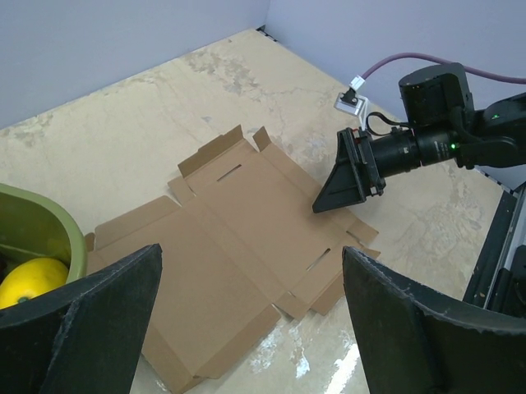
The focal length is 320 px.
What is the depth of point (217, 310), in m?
0.400
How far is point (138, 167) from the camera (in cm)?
50.0
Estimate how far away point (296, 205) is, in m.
0.515
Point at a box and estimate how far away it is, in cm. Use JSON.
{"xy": [249, 254], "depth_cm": 45.4}
